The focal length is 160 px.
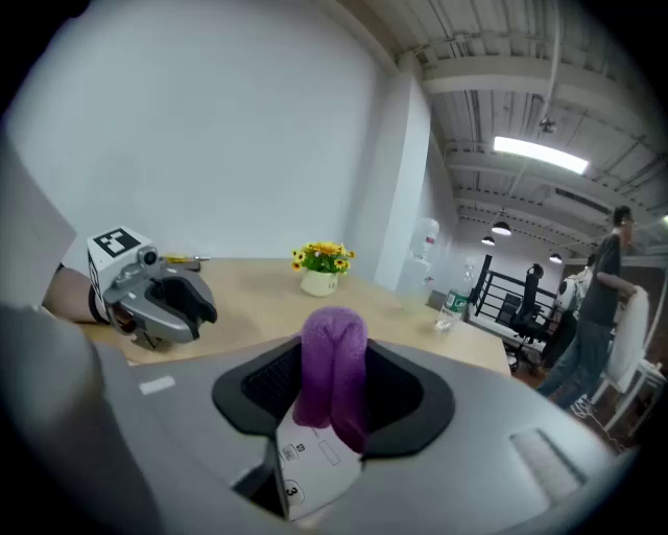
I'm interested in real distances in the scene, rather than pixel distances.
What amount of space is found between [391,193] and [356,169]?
0.309m

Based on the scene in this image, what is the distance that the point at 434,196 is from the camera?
253.1 centimetres

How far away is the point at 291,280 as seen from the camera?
563 millimetres

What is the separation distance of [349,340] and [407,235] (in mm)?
1427

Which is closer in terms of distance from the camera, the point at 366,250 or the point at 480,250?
the point at 366,250

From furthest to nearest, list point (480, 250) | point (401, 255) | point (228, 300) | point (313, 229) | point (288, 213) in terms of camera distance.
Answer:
1. point (480, 250)
2. point (401, 255)
3. point (313, 229)
4. point (288, 213)
5. point (228, 300)

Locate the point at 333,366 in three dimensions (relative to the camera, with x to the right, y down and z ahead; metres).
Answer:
(-0.001, 0.058, 0.081)

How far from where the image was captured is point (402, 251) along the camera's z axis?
1331 millimetres

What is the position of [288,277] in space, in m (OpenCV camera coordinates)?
(-0.176, 0.050, 0.587)

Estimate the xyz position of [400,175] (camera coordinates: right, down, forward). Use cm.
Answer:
(46.6, -63.5, 98.5)

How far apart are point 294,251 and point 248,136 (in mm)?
594

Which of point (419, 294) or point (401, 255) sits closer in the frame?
point (419, 294)

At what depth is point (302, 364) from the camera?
3.34 inches

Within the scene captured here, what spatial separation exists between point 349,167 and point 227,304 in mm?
1065

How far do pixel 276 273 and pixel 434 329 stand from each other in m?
0.586

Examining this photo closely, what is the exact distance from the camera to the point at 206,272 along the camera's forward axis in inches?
17.60

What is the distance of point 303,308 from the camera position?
40.0cm

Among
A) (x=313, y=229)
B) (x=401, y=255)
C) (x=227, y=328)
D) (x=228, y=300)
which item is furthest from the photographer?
(x=401, y=255)

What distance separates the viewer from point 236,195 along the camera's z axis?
59.8 centimetres

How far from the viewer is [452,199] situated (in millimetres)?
3382

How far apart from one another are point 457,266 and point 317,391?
5.827 meters

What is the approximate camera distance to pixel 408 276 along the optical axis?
1.618m
